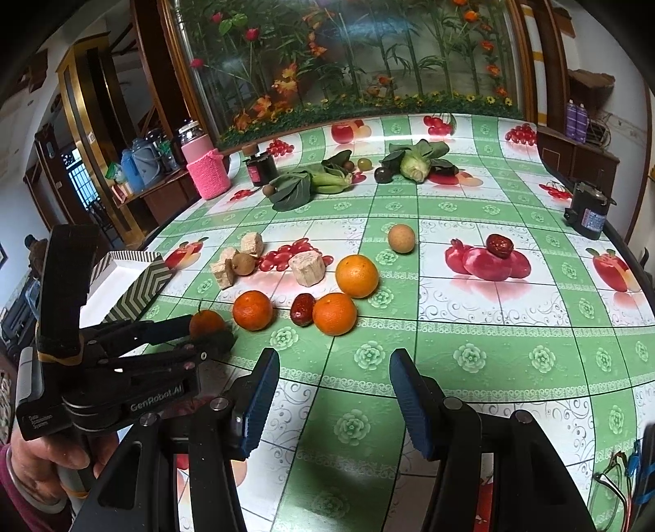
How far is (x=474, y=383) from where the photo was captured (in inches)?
5.15

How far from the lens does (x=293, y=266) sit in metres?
0.217

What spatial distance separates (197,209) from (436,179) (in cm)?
47.5

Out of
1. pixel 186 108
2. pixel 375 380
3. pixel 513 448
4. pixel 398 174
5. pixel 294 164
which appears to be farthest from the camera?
pixel 186 108

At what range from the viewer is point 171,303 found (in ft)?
0.843

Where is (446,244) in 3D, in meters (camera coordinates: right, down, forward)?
(0.114, -0.046, 0.226)

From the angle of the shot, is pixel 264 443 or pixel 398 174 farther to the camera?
pixel 398 174

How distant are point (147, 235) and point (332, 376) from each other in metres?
2.291

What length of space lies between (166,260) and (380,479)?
15.87 inches

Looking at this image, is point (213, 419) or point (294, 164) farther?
point (294, 164)

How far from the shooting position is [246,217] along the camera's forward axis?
1.202ft

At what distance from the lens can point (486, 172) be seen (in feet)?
1.108

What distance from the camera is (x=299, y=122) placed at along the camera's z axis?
1091mm

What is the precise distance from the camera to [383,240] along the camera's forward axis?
248 mm

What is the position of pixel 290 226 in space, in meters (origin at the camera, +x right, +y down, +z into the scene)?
(-0.049, -0.081, 0.309)

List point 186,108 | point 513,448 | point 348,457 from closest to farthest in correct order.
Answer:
point 513,448, point 348,457, point 186,108

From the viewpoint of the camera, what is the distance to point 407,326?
173mm

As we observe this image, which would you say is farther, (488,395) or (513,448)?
(488,395)

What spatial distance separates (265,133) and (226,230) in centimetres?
111.0

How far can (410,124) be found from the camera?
1.390ft

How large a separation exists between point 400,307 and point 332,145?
0.470m

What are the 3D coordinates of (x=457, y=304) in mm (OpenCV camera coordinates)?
(98, 10, 176)

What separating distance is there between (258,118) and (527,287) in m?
1.424
